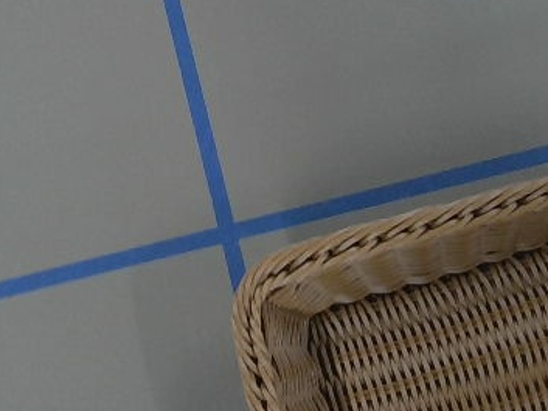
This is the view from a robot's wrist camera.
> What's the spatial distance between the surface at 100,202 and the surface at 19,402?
0.122 m.
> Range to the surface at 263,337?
0.347 m.
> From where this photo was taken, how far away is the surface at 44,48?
0.436 m.
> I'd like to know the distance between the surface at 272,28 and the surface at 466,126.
0.130 m.
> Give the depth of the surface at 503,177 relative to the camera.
0.430 m.
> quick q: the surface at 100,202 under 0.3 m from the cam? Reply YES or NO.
NO.
